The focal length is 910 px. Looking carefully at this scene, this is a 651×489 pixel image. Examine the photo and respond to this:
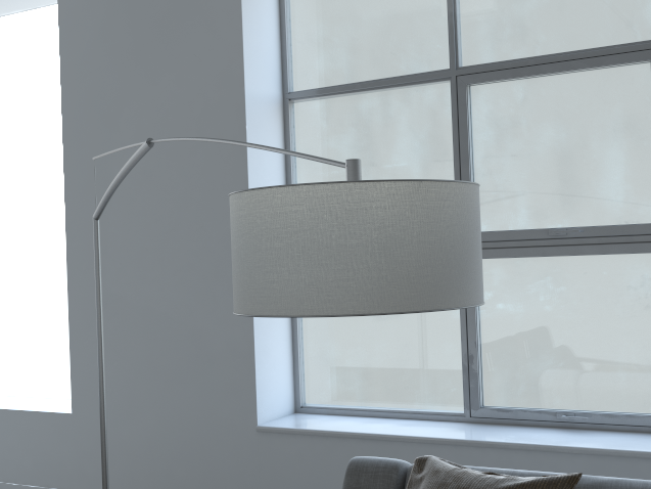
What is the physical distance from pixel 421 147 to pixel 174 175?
12152 mm

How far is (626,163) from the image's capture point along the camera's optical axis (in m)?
18.6

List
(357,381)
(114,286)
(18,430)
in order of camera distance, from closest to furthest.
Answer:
(114,286)
(18,430)
(357,381)

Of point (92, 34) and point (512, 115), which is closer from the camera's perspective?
point (92, 34)

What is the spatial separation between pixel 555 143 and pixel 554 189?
36.1 inches

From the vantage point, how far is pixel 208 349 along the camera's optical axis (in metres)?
4.31

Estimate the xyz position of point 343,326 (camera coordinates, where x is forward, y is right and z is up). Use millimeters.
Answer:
(15823, 323, -1435)

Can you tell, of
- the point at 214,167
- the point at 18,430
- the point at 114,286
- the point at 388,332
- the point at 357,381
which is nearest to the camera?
the point at 214,167

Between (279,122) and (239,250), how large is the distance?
303 cm

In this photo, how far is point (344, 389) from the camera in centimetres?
1545

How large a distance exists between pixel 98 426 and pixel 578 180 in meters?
14.9

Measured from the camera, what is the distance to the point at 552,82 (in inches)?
730

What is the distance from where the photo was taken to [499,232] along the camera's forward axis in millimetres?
3914

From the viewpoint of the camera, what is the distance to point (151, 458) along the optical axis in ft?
14.7

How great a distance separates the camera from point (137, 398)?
453 centimetres

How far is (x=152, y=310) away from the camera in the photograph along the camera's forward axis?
14.7ft

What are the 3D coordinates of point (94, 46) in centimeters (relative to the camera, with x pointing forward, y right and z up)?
(466, -118, 101)

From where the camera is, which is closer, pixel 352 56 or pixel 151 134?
pixel 151 134

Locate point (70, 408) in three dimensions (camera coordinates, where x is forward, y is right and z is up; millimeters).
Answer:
(4921, -1371, -881)

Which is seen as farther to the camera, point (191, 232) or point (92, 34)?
point (92, 34)

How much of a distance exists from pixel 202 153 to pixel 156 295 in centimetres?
73

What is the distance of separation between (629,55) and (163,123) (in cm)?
218

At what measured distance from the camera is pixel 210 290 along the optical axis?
430cm
